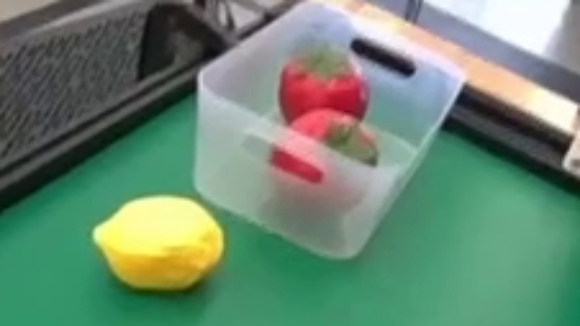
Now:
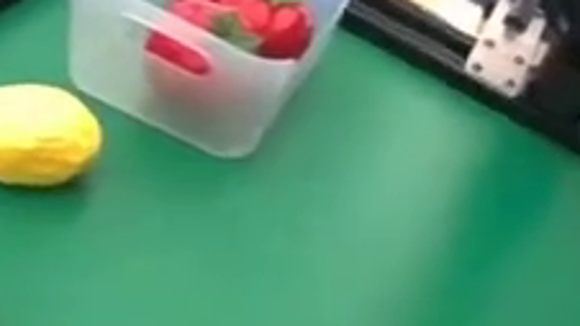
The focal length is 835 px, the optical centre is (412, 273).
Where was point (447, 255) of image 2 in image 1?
out of view
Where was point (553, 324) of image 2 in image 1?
out of view
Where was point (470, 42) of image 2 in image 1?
[568, 139]
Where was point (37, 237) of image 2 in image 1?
out of view
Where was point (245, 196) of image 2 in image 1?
[355, 295]
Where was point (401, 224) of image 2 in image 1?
[505, 320]
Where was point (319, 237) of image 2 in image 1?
out of view
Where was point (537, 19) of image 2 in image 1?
out of view
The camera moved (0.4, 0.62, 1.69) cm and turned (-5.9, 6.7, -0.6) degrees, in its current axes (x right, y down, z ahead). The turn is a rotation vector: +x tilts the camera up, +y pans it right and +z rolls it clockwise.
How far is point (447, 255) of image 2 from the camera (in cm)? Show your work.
Same point in image 1: out of view, so can't triangulate
Depth ≈ 54.4 cm
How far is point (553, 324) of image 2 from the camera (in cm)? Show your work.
Same point in image 1: out of view, so can't triangulate
Depth ≈ 53.7 cm
